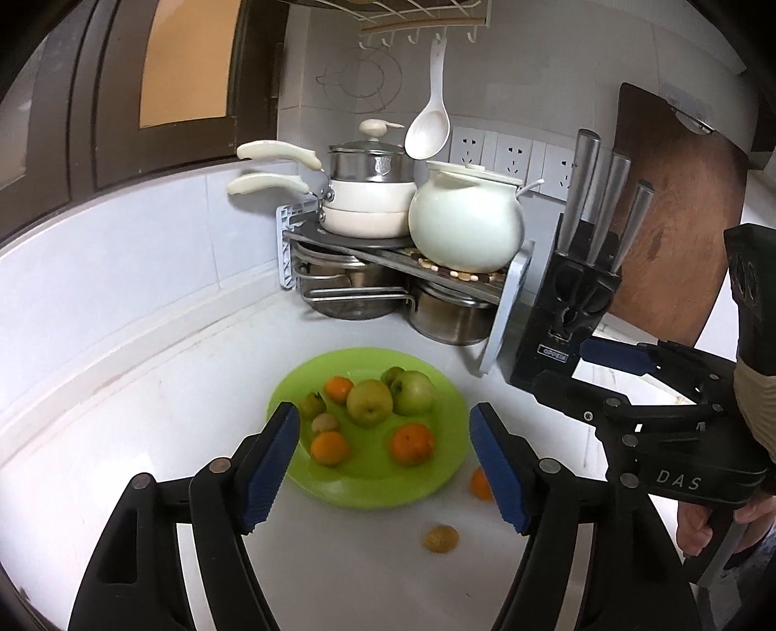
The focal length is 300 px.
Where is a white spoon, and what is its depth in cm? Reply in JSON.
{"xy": [429, 130], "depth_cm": 36.6}
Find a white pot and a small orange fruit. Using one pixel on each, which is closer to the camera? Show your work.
White pot: pixel (464, 213), depth ≈ 30.7 cm
Small orange fruit: pixel (413, 439), depth ≈ 26.2 cm
Depths: 26.2 < 30.7
Closer: small orange fruit
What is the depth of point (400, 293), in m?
0.456
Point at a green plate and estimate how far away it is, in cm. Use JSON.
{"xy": [370, 480], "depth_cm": 25.1}
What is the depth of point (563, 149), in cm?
35.0
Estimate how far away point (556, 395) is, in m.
0.128
